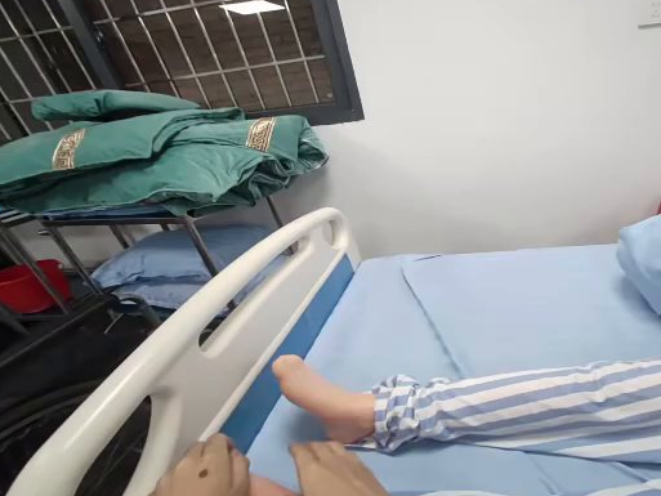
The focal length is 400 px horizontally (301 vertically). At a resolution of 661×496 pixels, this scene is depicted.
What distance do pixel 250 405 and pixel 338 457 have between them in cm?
23.1

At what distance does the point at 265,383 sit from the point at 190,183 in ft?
2.064

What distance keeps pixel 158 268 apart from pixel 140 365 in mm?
1178

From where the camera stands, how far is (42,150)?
51.61 inches

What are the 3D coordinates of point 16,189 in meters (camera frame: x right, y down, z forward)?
(-0.909, -0.243, 1.397)

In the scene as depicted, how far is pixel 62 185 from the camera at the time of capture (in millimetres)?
1326

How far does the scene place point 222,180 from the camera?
42.64 inches

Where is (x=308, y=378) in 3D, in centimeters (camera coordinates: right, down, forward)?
(-2.3, 23.2, 58.9)

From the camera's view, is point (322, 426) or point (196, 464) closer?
point (196, 464)

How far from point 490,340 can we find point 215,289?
470 millimetres

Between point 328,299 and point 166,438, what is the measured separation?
46.2 centimetres

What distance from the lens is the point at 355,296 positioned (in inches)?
37.68

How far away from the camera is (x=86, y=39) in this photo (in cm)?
147.4

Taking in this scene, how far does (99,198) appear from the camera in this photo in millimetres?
1311

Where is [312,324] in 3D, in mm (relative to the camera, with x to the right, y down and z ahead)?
(-27, 201, 865)

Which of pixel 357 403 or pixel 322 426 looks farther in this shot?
pixel 322 426

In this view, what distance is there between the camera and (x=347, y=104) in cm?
136.2

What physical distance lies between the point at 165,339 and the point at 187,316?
42mm

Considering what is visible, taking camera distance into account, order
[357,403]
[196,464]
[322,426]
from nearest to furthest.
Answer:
1. [196,464]
2. [357,403]
3. [322,426]

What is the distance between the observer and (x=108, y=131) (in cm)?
120.9

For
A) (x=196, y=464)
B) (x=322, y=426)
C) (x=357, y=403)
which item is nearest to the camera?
(x=196, y=464)

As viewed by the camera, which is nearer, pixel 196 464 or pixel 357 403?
pixel 196 464

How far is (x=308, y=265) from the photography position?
82.6cm
